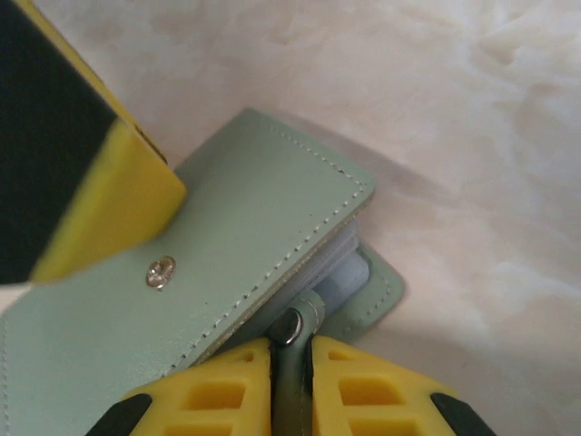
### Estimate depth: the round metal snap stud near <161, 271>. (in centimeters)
It's roughly 8.8cm from the lens.

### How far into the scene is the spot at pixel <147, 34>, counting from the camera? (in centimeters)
The camera is 18.3cm from the spot at pixel <147, 34>.

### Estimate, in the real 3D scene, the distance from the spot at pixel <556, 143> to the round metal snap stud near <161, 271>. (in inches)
Roughly 4.7in.

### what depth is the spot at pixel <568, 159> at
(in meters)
About 0.105m from the camera.

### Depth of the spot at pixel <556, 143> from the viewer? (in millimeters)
Roughly 108mm.

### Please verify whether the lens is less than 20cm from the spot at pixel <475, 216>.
Yes

